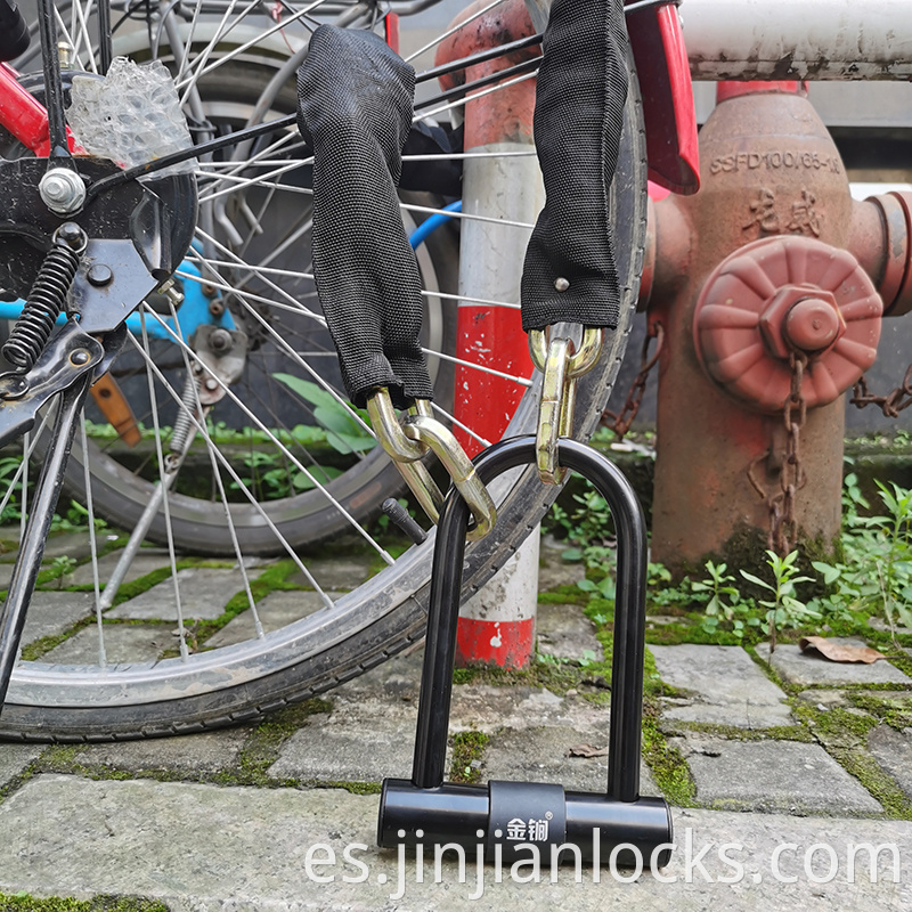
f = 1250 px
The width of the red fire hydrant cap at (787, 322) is 15.3cm.
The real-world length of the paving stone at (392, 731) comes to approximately 21.9cm.
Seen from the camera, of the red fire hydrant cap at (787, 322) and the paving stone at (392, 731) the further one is the red fire hydrant cap.
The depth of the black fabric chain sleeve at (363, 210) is 61.6cm.
